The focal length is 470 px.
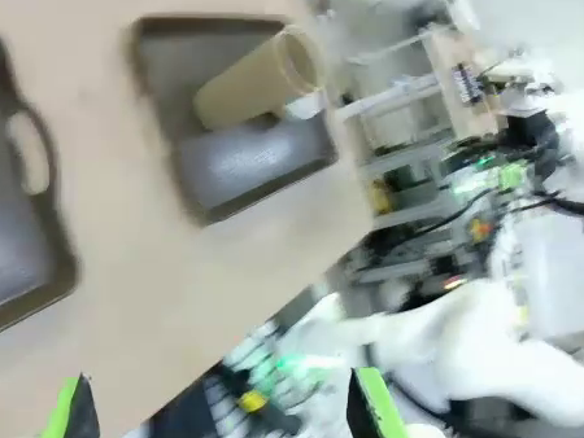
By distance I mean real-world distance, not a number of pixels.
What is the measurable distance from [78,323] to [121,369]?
71 millimetres

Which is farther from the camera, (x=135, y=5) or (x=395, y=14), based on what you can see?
(x=395, y=14)

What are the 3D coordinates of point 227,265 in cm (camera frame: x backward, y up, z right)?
(-61.8, -6.1, -8.5)

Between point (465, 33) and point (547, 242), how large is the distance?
67.12 inches

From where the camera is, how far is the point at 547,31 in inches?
159.94

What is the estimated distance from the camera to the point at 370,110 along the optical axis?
2.255 metres

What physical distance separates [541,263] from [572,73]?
2972mm

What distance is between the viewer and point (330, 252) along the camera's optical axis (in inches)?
32.52

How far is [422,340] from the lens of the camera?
0.797 m

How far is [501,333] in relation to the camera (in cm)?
70.6

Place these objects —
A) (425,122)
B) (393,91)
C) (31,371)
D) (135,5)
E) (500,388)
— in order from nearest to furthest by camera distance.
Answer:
(31,371)
(135,5)
(500,388)
(393,91)
(425,122)

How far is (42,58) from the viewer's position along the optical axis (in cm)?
45.1

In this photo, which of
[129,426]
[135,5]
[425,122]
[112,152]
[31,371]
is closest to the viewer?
[31,371]

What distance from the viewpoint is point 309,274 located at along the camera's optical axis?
763 mm

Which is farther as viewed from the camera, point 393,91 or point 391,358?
point 393,91

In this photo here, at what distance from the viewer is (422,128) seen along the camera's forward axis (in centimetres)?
423.8

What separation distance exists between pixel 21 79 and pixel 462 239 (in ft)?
6.883

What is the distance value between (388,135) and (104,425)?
3.375m

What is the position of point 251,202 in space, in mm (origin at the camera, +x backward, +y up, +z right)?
(-642, 23, -55)

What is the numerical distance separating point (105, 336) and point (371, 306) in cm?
241.8

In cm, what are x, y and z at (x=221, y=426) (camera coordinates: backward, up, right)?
(-72.1, -34.4, -11.4)

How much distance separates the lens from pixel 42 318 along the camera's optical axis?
1.304 ft

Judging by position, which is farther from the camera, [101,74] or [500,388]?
[500,388]
